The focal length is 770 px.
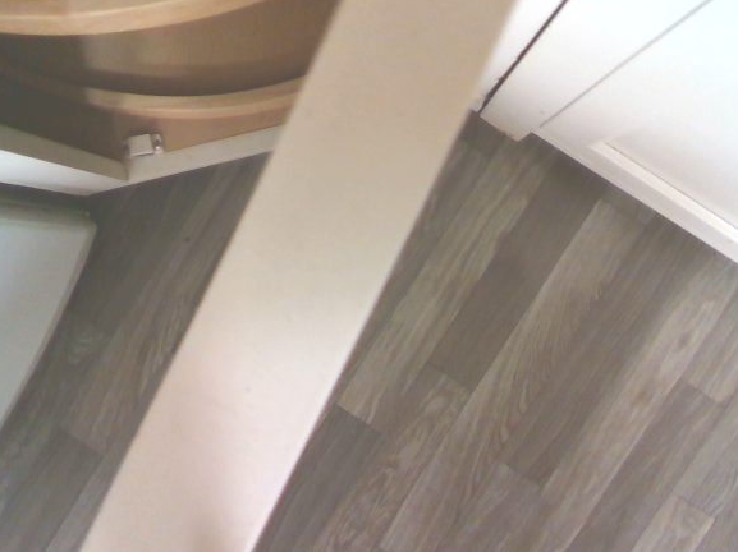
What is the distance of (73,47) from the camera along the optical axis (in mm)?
732

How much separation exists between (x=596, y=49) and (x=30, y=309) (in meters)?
0.545

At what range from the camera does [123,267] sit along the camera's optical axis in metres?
0.876

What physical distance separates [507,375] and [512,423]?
56 mm

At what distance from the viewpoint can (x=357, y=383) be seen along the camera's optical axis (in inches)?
34.64

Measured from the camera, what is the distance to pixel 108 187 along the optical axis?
0.779 metres

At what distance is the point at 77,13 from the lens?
1.395 ft

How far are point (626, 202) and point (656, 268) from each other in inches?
3.22

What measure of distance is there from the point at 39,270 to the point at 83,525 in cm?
34.5

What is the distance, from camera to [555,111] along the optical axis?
68.0 centimetres

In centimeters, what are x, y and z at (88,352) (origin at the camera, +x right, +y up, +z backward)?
(-31.5, -8.6, -88.3)

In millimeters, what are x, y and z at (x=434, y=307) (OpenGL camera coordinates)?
(74, -35, -873)

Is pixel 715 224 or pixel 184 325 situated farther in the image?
pixel 184 325

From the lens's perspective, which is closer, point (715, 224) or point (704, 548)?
point (715, 224)

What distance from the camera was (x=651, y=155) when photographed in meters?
0.664

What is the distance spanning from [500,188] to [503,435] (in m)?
0.279

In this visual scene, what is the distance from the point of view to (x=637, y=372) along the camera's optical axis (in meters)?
0.872

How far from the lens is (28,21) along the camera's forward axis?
0.430 m

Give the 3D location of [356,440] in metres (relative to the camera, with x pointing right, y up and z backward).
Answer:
(-0.015, -0.187, -0.884)

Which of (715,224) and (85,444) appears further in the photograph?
(85,444)

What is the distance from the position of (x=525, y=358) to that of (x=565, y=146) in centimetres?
24.9
